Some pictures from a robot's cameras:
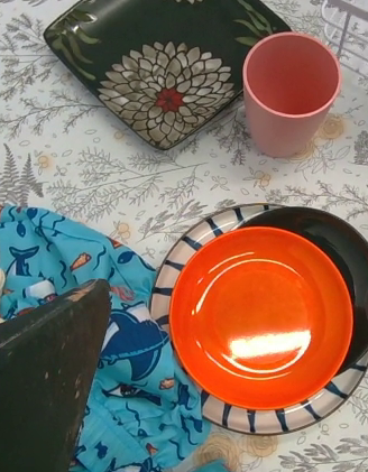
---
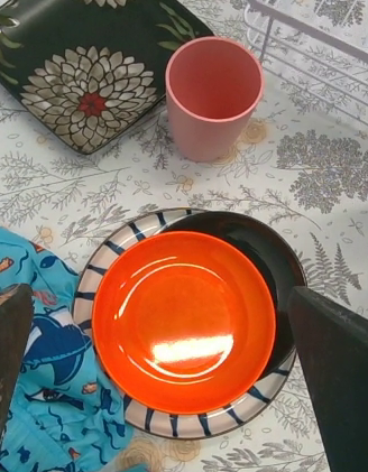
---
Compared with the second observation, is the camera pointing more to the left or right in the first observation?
left
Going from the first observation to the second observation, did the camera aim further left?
no
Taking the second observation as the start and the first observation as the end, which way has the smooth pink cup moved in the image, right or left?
right
